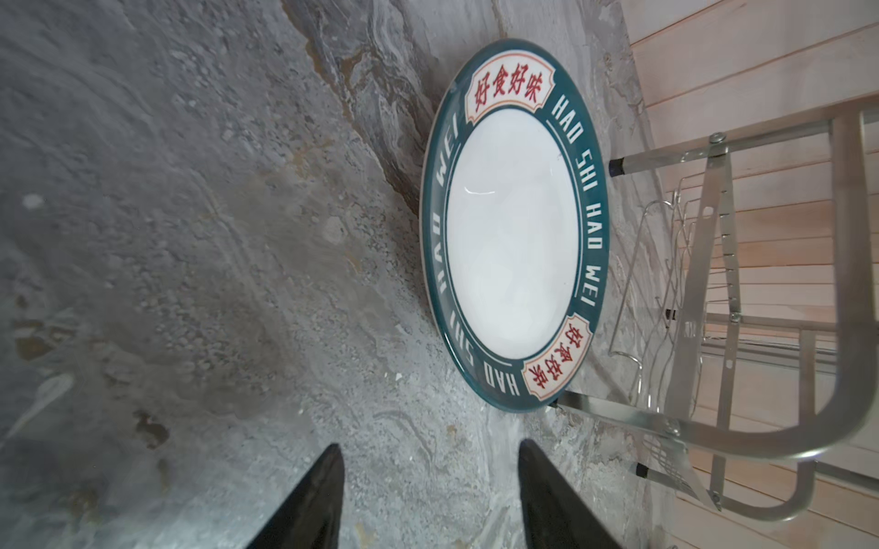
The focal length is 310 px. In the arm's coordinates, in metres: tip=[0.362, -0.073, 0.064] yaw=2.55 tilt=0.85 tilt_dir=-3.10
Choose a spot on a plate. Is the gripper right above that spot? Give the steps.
Plate: at (514, 191)
Where the gripper would land: (353, 405)
Gap right in the picture ≈ 0.111 m
Gap up in the picture ≈ 0.104 m
Picture right, in the arm's axes = (cos(yaw), sin(yaw)) = (cos(2.55), sin(2.55)) = (-0.830, 0.558)
Picture up, in the arm's axes = (-sin(yaw), cos(yaw)) = (-0.558, -0.830)
Move = gap right · picture right + gap up · picture up = 0.111 · (-0.830, 0.558) + 0.104 · (-0.558, -0.830) = (-0.150, -0.024) m
Goal = tip + move = (0.362, -0.073) + (-0.150, -0.024) = (0.212, -0.097) m
Length of the move = √((-0.150)² + (-0.024)²) = 0.152 m
Lined up (within 0.02 m)? 0.152 ≥ 0.02, so no
